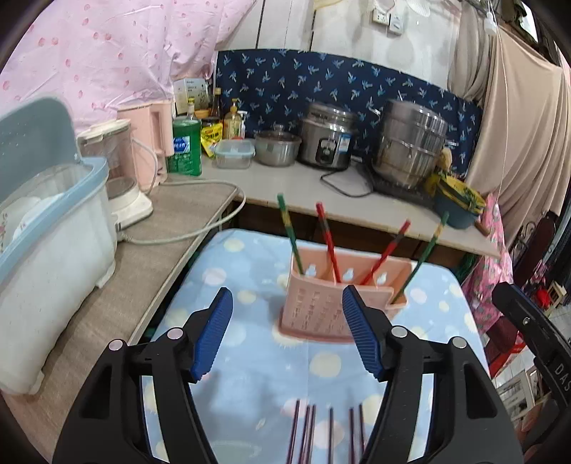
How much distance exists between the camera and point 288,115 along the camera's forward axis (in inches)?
39.59

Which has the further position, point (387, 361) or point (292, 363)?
point (292, 363)

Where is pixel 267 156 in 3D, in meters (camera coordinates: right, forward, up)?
(-0.070, 0.794, 0.285)

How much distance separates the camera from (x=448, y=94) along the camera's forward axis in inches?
28.70

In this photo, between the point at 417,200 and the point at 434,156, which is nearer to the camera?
the point at 434,156

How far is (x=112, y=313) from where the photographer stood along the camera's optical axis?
238mm

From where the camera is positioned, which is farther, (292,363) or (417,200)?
(417,200)

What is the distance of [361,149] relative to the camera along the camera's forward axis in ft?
3.431

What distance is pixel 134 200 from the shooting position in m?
0.429

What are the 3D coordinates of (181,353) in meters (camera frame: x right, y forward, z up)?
(-0.039, 0.066, -0.045)

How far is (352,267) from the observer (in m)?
0.315

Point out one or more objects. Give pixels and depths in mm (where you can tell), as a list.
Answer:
- green bottle (186,146): 581 mm
- pink kettle (150,136): 453 mm
- blue dotted cloth (250,278): 424 mm
- blue-lidded bin (54,232)
- pink slotted utensil holder (323,303): 275 mm
- rice cooker (328,141): 772 mm

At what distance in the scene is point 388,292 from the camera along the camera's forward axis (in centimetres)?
25.0

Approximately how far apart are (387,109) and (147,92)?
866mm

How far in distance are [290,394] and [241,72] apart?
1239mm

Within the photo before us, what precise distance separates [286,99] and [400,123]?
1.927 feet

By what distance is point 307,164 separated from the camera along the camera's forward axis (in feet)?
2.864

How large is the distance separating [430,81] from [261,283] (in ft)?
4.321
